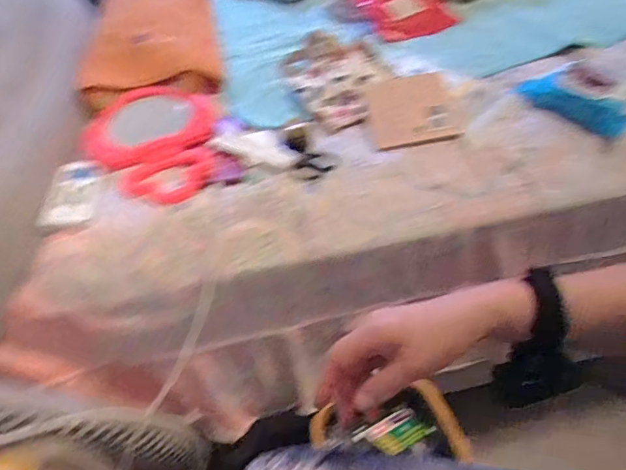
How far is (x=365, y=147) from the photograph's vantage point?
68.0cm

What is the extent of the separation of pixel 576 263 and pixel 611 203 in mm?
102

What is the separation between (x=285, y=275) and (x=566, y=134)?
17.28 inches

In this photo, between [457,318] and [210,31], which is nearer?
[457,318]

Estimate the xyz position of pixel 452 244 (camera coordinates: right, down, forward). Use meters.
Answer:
(0.184, 0.012, 0.639)

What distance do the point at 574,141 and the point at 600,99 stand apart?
0.235 ft

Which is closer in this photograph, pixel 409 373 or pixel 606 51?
pixel 409 373

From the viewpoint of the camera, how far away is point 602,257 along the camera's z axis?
2.320 ft

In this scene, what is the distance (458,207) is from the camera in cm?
63.4

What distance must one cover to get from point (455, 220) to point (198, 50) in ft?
1.899

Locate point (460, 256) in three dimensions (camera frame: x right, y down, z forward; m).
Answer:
(0.200, 0.030, 0.657)

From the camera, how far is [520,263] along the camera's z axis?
68.6 cm

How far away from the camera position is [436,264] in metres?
0.657

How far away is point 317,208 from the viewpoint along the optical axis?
0.629 m

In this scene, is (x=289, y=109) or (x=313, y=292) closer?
(x=313, y=292)

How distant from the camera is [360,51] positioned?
78.1 centimetres

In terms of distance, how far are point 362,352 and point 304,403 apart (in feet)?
1.256

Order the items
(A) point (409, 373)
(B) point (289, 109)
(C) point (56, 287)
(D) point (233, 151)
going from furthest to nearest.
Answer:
1. (B) point (289, 109)
2. (D) point (233, 151)
3. (C) point (56, 287)
4. (A) point (409, 373)

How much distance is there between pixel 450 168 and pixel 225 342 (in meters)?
0.388

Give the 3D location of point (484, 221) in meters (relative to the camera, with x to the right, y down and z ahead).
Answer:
(0.224, -0.017, 0.632)

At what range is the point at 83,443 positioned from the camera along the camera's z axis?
0.512m

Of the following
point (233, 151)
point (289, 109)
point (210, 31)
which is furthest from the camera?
point (210, 31)

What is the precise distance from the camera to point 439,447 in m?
0.729
